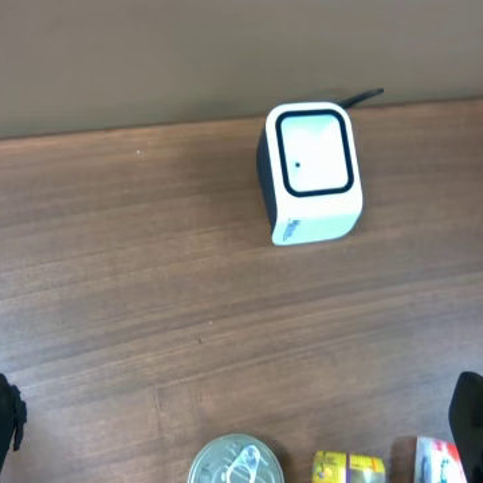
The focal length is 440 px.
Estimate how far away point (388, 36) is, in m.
0.46
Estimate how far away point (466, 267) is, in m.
0.48
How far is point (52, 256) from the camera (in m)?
0.42
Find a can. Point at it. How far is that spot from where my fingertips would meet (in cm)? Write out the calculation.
Where the fingertips would meet: at (229, 396), depth ≈ 9.5 cm
Can: at (235, 460), depth ≈ 34.0 cm
Forward = object depth − fingertip depth = 34.0 − 9.5 = 24.5 cm
Right of the fingertips ≈ 0.2 cm
Down from the fingertips ≈ 13.7 cm
Total distance = √(forward² + right² + down²) = √(24.5² + 0.2² + 13.7²) = 28.1 cm
